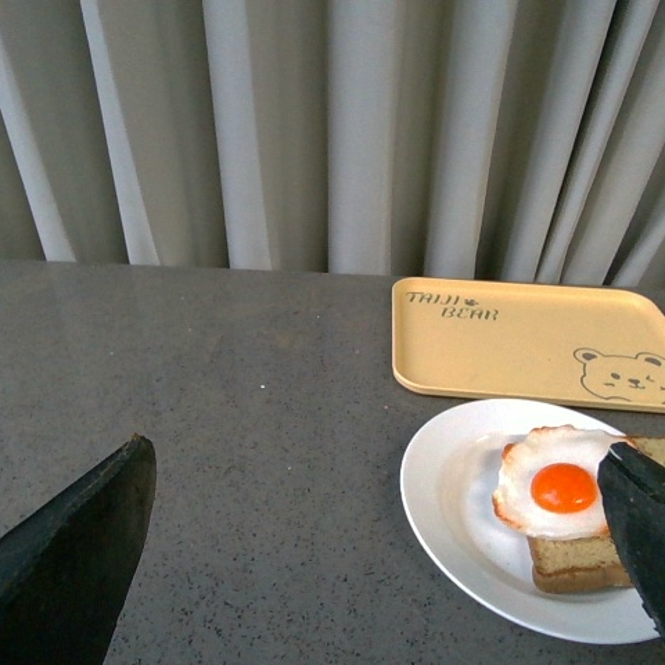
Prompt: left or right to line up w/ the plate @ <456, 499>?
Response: right

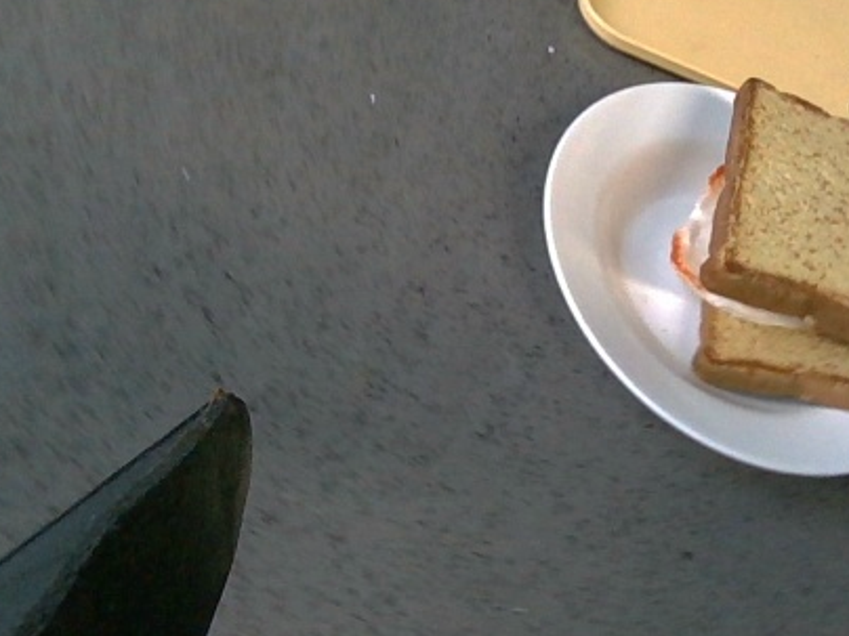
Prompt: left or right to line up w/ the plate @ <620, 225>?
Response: right

